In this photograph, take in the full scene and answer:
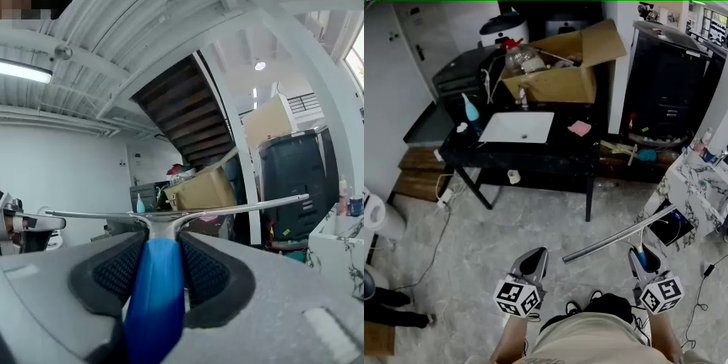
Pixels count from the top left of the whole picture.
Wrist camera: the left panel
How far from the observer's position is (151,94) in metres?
1.81

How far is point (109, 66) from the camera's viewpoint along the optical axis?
1.13m

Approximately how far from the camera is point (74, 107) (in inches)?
66.28

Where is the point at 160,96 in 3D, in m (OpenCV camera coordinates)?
(-0.351, -1.492, 1.926)

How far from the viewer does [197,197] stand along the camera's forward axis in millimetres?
1100

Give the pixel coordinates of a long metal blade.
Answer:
(230, 209)

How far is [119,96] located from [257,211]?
2376mm

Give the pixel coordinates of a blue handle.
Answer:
(156, 297)

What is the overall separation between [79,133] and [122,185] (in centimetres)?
157.4

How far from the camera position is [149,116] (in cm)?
222.0

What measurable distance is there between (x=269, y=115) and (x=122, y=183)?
133.62 inches

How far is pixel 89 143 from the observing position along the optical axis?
7.478 ft

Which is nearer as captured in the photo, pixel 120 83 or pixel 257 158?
pixel 257 158

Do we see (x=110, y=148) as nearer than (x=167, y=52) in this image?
No

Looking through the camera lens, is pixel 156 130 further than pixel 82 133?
Yes

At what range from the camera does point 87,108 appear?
1857 mm

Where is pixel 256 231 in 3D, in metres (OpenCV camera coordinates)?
(0.683, 0.456, 1.078)

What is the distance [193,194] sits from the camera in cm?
111.7

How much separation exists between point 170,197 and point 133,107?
1.88m
